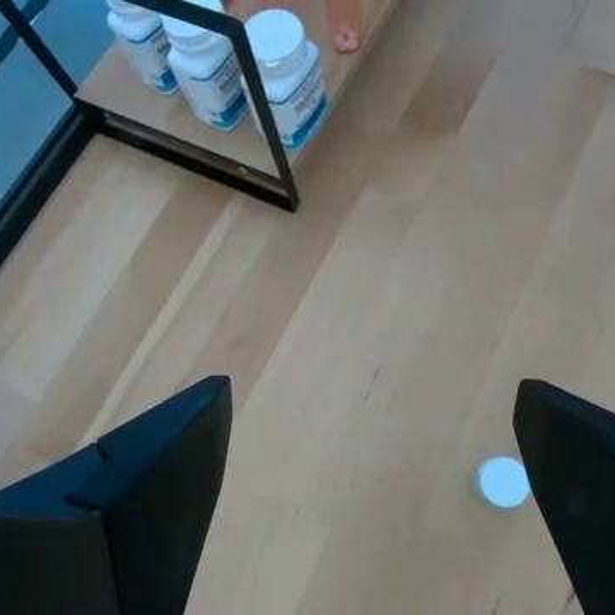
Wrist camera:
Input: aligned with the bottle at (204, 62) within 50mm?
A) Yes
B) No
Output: B
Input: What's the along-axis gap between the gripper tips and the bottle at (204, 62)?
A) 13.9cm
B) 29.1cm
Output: B
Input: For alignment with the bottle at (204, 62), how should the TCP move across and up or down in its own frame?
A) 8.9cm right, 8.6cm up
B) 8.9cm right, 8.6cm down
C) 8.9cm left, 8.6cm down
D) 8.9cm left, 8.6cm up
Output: D
